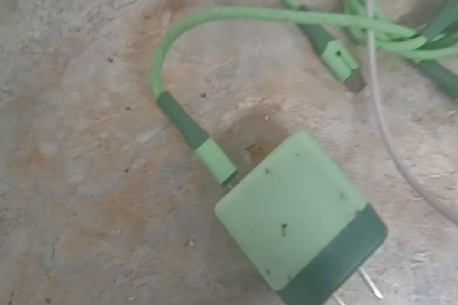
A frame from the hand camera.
### So how far away from us is the green plug at pixel column 297, row 224 in this picture? Report lengths in cm.
12.7 cm

### Before I do anything, I need to know how wide the green plug at pixel column 297, row 224 is. Report lengths in cm.
4.5 cm

